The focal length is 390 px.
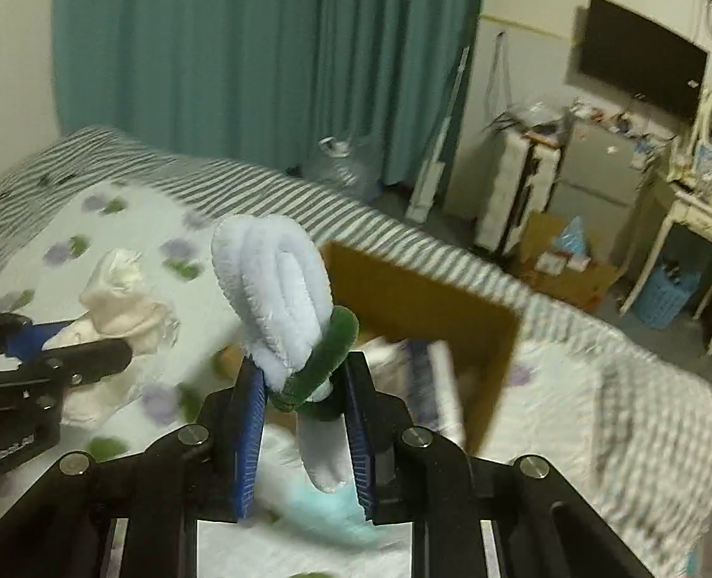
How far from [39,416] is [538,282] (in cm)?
161.8

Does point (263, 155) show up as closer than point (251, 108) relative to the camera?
No

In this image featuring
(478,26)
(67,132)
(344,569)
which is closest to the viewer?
(344,569)

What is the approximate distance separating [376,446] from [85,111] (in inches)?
52.22

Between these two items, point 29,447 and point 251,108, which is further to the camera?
point 251,108

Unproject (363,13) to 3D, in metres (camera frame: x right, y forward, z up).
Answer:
(0.094, 1.805, 1.523)

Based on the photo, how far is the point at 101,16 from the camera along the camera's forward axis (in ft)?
2.63

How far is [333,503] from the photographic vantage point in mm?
250

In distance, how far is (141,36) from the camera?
97.6 cm

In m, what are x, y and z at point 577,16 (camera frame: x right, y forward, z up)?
(1.162, 1.372, 1.287)

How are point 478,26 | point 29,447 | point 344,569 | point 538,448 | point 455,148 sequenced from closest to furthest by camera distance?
point 29,447, point 344,569, point 538,448, point 478,26, point 455,148

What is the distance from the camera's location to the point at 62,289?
354 millimetres

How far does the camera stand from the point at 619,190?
4.811 ft

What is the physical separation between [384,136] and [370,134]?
0.278 feet

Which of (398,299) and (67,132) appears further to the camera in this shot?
(67,132)

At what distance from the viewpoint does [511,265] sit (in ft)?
5.79

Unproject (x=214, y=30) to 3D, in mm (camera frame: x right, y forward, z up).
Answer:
(-541, 1251, 1034)

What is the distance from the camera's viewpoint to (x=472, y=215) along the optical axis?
2.19 m

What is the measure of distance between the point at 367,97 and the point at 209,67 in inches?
41.54

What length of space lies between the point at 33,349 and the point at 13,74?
1005 millimetres

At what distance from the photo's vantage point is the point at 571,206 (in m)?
1.58

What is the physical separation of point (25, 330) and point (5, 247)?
0.59 metres

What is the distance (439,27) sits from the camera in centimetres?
174.1
